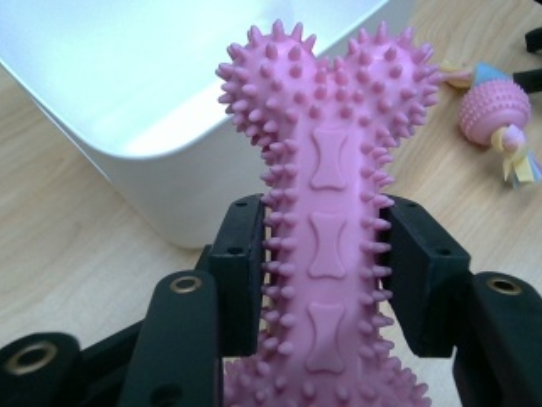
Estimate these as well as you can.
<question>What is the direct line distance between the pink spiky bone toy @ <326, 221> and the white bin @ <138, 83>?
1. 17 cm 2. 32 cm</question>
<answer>2.</answer>
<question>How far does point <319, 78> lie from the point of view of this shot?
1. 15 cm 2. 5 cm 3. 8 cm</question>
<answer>3.</answer>
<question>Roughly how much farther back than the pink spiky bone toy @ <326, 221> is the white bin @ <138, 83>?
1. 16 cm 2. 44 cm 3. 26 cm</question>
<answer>3.</answer>
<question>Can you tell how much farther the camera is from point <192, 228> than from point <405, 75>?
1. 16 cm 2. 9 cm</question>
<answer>1.</answer>
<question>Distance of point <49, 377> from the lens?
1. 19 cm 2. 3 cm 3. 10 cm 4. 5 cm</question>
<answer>4.</answer>
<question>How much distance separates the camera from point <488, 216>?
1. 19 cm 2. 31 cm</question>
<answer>2.</answer>
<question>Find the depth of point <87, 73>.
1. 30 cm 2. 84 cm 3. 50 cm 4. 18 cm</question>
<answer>1.</answer>
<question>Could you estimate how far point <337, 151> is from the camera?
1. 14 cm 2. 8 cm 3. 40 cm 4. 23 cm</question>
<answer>2.</answer>
